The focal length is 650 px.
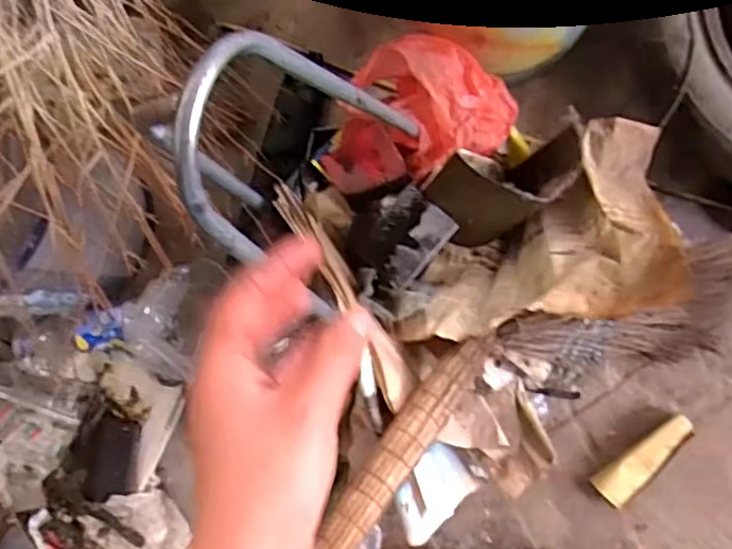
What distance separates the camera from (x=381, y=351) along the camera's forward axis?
0.675 m

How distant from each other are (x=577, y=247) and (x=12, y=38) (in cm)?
56.8

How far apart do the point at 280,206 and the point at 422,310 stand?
0.614ft

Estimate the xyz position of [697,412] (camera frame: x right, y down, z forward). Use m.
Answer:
(0.410, 0.171, 0.803)

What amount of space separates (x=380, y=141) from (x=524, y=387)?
0.339 m

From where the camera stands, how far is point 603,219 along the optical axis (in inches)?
25.53

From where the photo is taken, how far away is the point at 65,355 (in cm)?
91.5

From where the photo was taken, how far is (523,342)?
29.05 inches

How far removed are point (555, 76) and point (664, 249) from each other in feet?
1.023

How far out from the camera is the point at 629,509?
81.2cm

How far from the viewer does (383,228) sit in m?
0.727

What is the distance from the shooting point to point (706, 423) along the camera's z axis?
801 millimetres

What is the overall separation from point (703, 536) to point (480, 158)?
55.1 centimetres

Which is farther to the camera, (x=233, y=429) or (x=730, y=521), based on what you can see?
(x=730, y=521)

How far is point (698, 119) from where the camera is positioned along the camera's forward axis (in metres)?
0.712

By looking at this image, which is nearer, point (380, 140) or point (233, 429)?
point (233, 429)

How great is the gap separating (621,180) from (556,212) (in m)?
0.074

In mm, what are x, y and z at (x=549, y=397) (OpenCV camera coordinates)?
(228, 154, 808)

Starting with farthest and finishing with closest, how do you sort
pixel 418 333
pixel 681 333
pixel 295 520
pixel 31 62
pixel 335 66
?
1. pixel 335 66
2. pixel 681 333
3. pixel 418 333
4. pixel 31 62
5. pixel 295 520

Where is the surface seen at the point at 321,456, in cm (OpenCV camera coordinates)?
(-1.7, 7.0, 24.8)

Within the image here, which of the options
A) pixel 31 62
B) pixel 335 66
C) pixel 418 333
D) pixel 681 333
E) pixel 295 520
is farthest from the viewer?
pixel 335 66

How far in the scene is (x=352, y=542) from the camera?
577 millimetres
